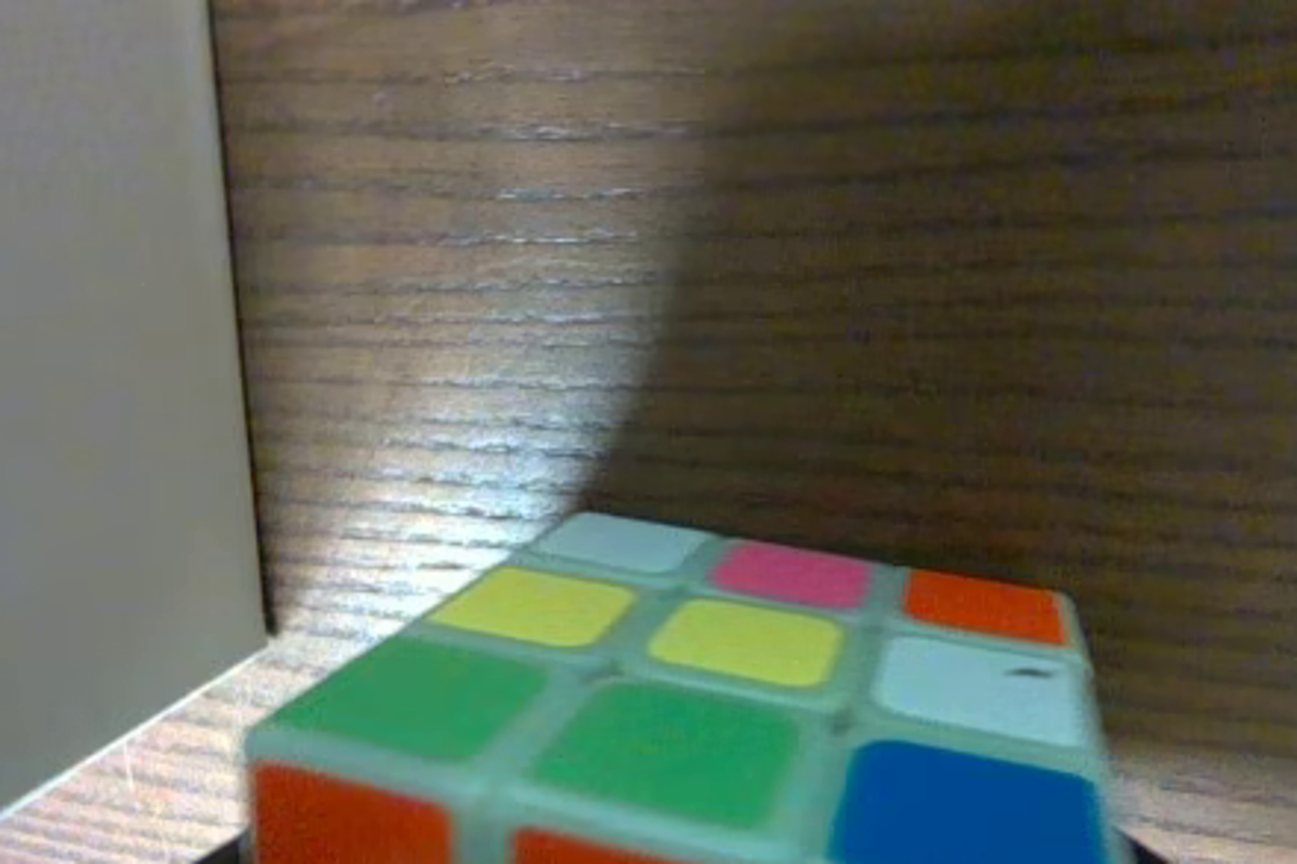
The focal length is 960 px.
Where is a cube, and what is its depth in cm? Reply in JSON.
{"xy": [682, 815], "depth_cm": 5.9}
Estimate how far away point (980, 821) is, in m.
0.06
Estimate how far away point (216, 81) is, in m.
0.11
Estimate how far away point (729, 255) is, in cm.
10.0
